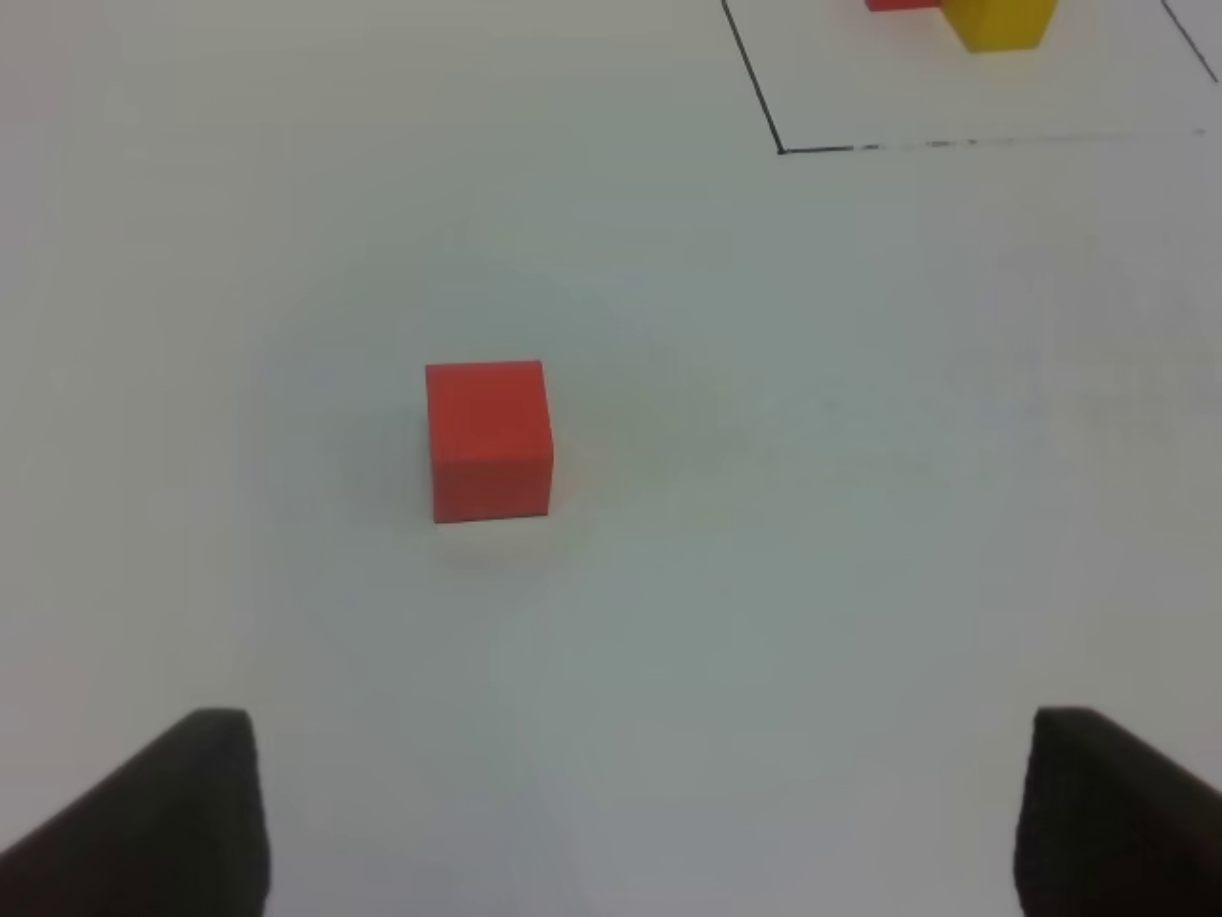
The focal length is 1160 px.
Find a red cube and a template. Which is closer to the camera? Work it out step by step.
Red cube: at (489, 440), depth: about 35.4 cm
Template: at (879, 96), depth: about 53.5 cm
Comparison: 35.4 < 53.5
Closer to the camera: red cube
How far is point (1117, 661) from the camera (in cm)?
37.8
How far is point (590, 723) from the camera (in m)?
0.352
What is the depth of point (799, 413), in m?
0.426
